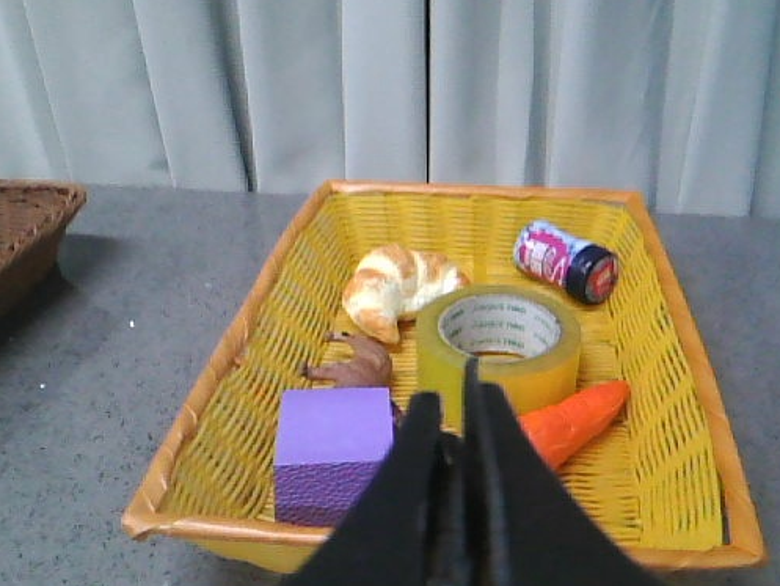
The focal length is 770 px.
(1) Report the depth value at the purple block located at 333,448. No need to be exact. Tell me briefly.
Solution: Somewhere near 0.39 metres.
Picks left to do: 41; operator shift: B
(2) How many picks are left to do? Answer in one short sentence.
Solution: There are 41 picks left to do.
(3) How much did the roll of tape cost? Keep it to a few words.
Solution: Can't tell from the photo.
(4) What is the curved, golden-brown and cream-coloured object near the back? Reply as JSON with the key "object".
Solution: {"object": "croissant"}
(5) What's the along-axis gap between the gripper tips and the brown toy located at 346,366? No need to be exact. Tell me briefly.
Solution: 0.34 metres more.
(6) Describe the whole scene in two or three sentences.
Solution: A yellow woven basket with an orange-brown rim sits on a grey speckled surface in front of pale curtains. Inside it are a croissant, a roll of tape, a carrot, a purple block, a small brown animal figure and a small container with a dark lid. Part of a brown woven basket shows at the left edge, and dark gripper fingers reach in from the bottom.
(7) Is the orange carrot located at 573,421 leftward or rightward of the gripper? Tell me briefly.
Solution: I'm going with right.
